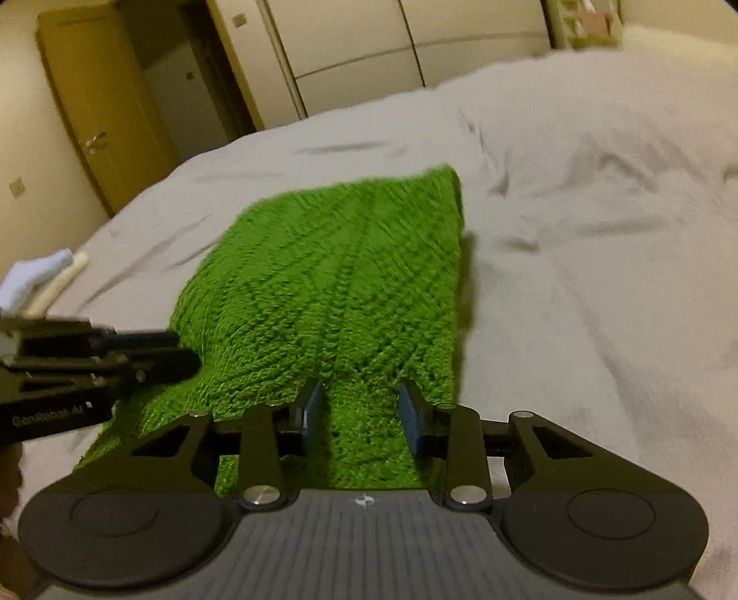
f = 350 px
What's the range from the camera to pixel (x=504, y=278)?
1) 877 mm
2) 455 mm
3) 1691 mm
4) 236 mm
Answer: 4) 236 mm
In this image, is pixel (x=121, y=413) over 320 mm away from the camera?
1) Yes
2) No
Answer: 2) No
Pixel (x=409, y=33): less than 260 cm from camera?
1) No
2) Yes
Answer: 2) Yes
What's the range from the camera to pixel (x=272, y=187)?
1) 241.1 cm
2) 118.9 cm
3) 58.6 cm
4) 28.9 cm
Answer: 3) 58.6 cm
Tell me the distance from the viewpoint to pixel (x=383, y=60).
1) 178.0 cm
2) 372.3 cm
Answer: 1) 178.0 cm
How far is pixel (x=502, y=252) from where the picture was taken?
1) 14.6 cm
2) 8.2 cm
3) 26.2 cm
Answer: 3) 26.2 cm
